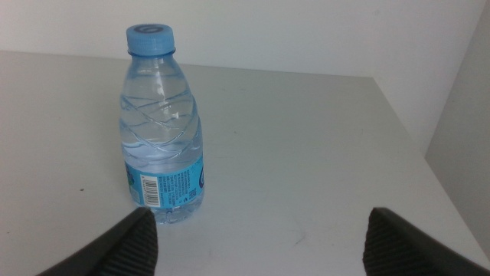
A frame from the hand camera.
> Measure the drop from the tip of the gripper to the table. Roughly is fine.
about 13 centimeters
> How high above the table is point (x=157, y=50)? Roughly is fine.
about 15 centimeters
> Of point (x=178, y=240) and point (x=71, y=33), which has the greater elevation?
point (x=71, y=33)
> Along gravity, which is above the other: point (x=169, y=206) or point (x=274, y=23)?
point (x=274, y=23)
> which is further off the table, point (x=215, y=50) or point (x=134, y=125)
point (x=134, y=125)
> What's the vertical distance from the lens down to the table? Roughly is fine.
about 22 centimeters
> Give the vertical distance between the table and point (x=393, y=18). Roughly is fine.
about 11 centimeters
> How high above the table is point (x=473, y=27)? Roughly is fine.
about 10 centimeters
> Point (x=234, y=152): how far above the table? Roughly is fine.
about 0 centimeters
